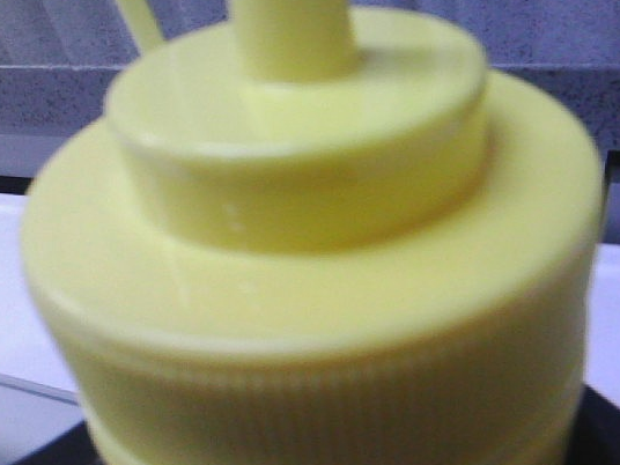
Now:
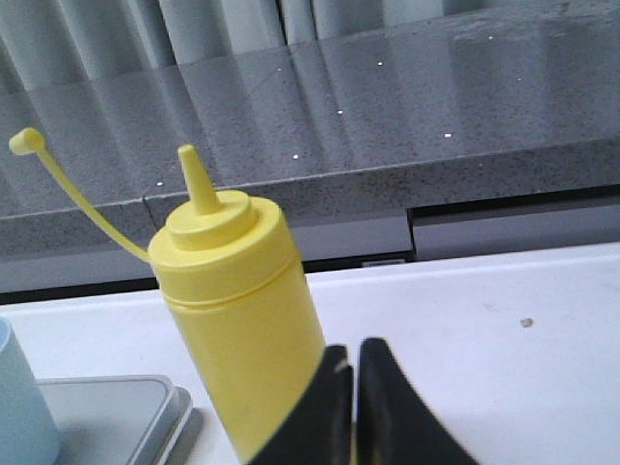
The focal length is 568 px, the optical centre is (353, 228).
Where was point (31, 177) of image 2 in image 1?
[27, 14]
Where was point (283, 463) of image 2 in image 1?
on the gripper
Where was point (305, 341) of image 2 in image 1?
out of view
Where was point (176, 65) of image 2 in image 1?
out of view
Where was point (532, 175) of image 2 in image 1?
out of view
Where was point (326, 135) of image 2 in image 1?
[476, 1]
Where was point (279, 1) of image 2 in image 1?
out of view
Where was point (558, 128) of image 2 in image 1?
out of view
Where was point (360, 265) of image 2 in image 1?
hidden
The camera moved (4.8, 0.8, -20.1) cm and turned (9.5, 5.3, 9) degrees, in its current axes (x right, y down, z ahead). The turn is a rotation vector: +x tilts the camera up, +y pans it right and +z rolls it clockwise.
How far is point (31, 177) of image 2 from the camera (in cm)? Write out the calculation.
In image 1: (27, 14)
Lens distortion: small
With the camera's turn undone = (27, 14) rotated by (-9.5, -5.3, -9) degrees = (-55, 164)
Shift in x = -55 - 31 = -86 px
Pixels from centre = -55 - 353 = -408 px
Depth = (focal length · move right - pixels from centre · move ahead) / shift = (568 · 4.8 - (-408) · (-20.1)) / (-86) = (2726.4 - 8200.8) / (-86) = -5474.4 / (-86) = 63.7 cm
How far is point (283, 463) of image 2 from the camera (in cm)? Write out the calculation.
In image 1: it moves with the camera, so can't triangulate
Estimated depth ≈ 7.2 cm
